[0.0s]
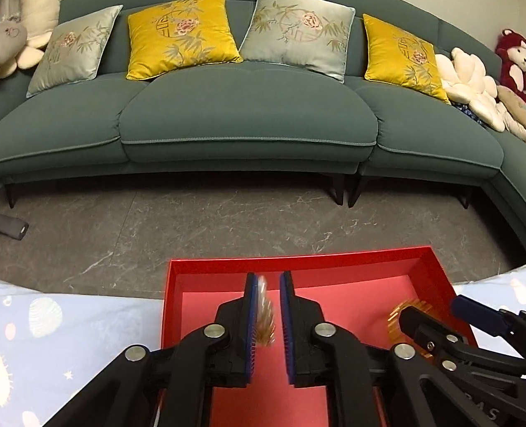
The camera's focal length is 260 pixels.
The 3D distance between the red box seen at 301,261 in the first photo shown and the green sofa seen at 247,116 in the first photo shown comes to 483 mm.
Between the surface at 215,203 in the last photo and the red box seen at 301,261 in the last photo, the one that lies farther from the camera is the surface at 215,203 in the last photo.
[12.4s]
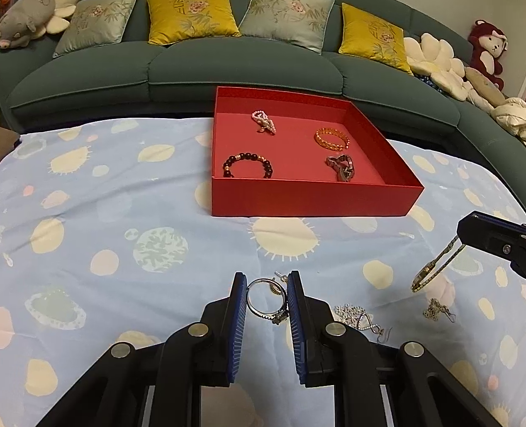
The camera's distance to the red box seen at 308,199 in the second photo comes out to 247 mm.
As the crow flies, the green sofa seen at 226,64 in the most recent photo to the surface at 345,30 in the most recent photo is 768 mm.
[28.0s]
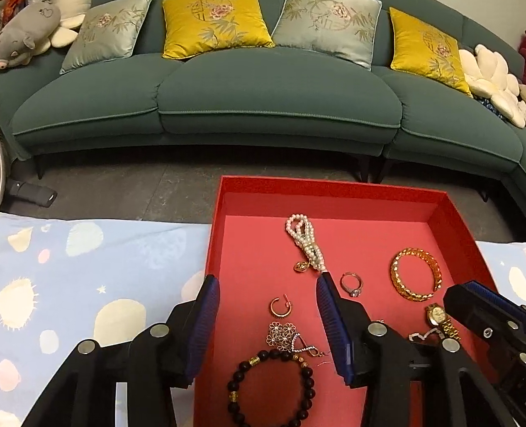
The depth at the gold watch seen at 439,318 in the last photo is 171 mm.
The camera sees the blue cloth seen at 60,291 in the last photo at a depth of 175 mm.
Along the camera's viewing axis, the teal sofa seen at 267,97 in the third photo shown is 615 mm out.
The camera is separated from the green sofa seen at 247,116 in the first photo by 593 mm.
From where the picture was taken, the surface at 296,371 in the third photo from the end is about 62 mm away.
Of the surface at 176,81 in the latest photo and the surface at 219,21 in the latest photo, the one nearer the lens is the surface at 176,81 in the latest photo.
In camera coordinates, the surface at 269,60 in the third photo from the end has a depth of 846 mm.
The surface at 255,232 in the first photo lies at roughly 791 mm from the camera.
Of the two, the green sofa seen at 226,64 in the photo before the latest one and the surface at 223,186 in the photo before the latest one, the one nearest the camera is the surface at 223,186 in the photo before the latest one.
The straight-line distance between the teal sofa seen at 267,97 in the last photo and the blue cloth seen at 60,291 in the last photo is 610 mm.
